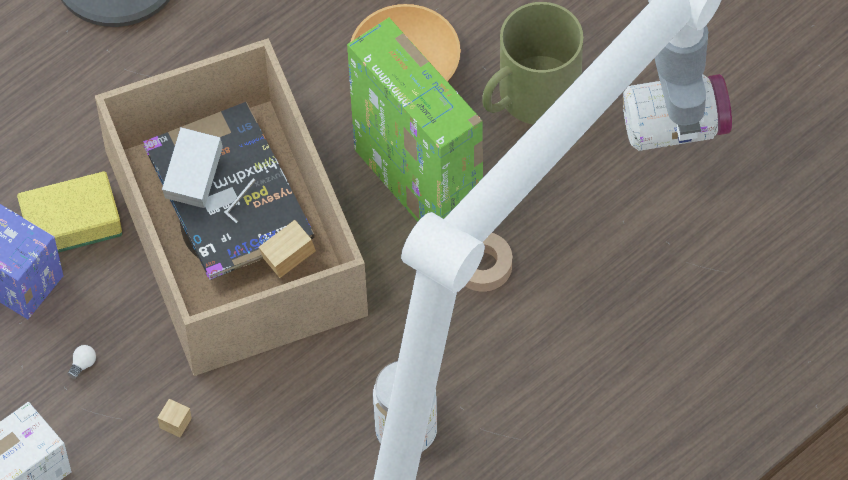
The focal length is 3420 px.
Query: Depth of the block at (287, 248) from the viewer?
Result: 3.65 m
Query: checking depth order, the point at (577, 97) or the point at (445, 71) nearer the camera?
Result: the point at (577, 97)
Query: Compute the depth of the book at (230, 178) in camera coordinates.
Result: 3.72 m
